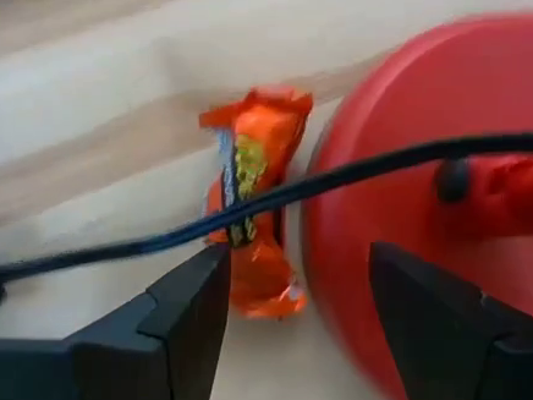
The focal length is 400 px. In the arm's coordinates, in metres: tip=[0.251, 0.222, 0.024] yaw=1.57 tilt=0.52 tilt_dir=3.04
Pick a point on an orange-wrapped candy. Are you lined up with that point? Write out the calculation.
Orange-wrapped candy: pixel (258, 125)
Going straight down, the gripper lands at: (299, 260)
Error right in the image ≈ -0.013 m
Error up in the image ≈ 0.041 m
Image right, in the arm's axes = (cos(yaw), sin(yaw)) = (cos(1.57), sin(1.57)) = (0.001, 1.000)
Image up, in the arm's axes = (-sin(yaw), cos(yaw)) = (-1.000, 0.001)
Move = error right · image right + error up · image up = -0.013 · (0.001, 1.000) + 0.041 · (-1.000, 0.001) = (-0.041, -0.013) m
Goal = tip + move = (0.251, 0.222) + (-0.041, -0.013) = (0.210, 0.209) m
Distance to move = √((-0.041)² + (-0.013)²) = 0.043 m
Lined up (within 0.02 m)? 0.043 ≥ 0.02, so no
